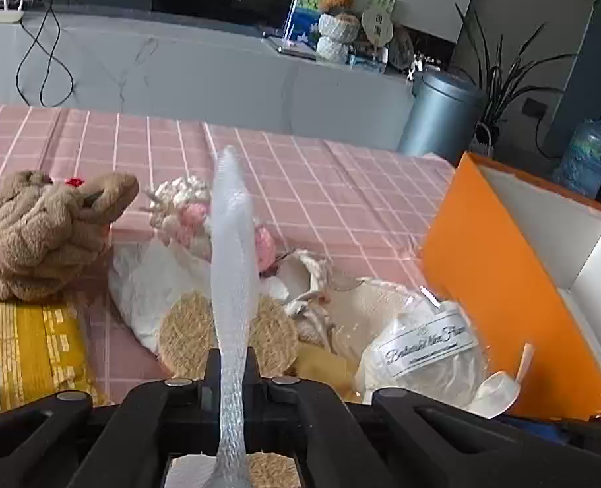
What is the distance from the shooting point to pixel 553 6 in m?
1.918

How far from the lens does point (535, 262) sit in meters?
0.297

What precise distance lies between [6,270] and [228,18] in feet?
5.385

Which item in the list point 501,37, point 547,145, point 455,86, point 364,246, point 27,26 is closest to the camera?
point 364,246

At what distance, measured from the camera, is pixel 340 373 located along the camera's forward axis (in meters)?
0.299

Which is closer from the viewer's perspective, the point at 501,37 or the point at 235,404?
the point at 235,404

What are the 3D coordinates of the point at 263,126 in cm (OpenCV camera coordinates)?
(-12.4, -40.9, 167.7)

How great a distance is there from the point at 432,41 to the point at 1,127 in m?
1.830

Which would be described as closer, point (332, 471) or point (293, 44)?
point (332, 471)

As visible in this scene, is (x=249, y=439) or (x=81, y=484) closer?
(x=81, y=484)

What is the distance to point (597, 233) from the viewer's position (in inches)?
18.97

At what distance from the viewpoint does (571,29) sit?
200.7cm

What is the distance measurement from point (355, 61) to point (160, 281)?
5.198 ft

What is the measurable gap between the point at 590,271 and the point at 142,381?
1.595ft

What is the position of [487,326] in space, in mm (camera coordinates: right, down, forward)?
(139, 60, 340)

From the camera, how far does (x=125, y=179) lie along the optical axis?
29.0 cm

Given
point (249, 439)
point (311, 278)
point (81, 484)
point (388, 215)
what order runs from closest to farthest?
point (81, 484) < point (249, 439) < point (311, 278) < point (388, 215)

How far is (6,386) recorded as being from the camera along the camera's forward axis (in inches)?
7.86

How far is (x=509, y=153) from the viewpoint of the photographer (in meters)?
2.304

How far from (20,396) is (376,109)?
1.696m

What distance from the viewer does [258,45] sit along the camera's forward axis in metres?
1.599

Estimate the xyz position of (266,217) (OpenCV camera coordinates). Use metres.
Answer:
(-0.032, -0.025, 0.466)

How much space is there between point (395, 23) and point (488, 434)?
1.990 meters
